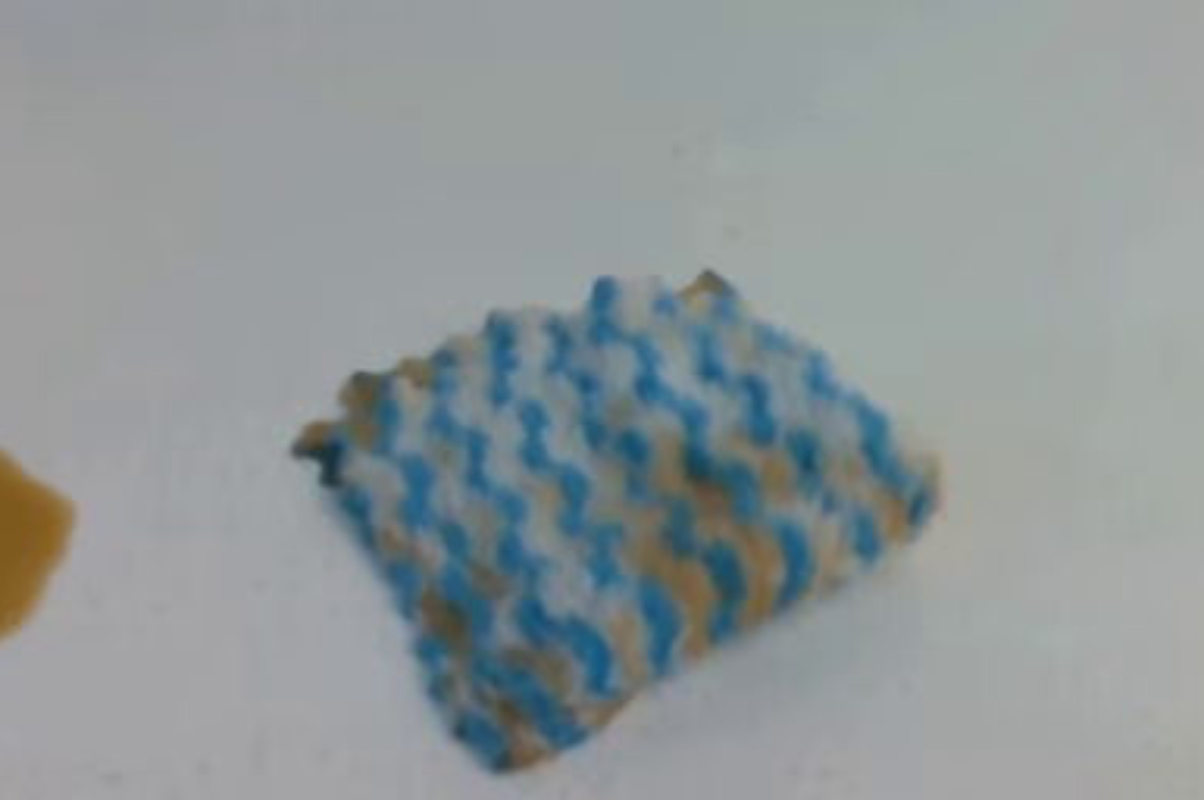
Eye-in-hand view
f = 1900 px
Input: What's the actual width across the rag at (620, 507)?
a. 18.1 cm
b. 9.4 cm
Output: b.
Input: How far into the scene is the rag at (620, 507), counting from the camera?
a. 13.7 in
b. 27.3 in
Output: a.
